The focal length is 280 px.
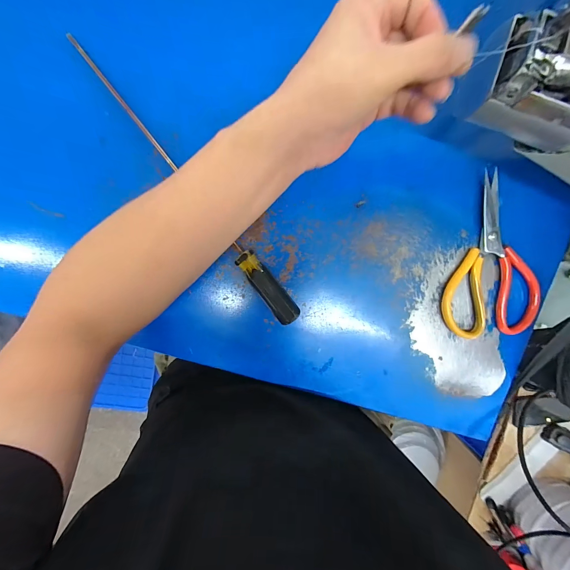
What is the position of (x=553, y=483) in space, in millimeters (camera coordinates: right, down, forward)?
(702, 519, 723)

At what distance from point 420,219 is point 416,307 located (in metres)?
0.11

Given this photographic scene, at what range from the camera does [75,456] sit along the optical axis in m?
0.19

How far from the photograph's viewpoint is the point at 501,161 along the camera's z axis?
0.32 m

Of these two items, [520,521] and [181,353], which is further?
[520,521]

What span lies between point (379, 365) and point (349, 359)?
0.130 ft

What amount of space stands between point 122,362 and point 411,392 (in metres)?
0.72

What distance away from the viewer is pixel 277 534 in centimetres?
18.5

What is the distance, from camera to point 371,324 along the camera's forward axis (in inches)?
13.42

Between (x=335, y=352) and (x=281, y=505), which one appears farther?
(x=335, y=352)

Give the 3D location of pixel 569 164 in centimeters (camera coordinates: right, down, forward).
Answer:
(24.6, -10.5, 23.9)

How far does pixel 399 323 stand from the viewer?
34.2cm

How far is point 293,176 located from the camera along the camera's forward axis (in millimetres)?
212

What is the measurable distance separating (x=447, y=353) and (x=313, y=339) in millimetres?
172

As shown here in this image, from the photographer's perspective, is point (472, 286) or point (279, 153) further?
point (472, 286)

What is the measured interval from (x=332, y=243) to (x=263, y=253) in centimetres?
8.2

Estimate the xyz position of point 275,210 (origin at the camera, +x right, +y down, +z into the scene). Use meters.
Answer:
(-0.011, -0.086, 0.319)

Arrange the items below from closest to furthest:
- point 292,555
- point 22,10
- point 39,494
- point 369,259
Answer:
point 39,494, point 292,555, point 369,259, point 22,10

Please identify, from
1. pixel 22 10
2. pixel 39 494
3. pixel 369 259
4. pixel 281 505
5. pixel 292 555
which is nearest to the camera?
pixel 39 494

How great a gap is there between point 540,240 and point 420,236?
0.15 m

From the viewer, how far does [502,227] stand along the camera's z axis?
32.7 centimetres

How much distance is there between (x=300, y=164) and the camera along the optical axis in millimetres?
204

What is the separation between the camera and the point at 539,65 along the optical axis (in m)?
0.17
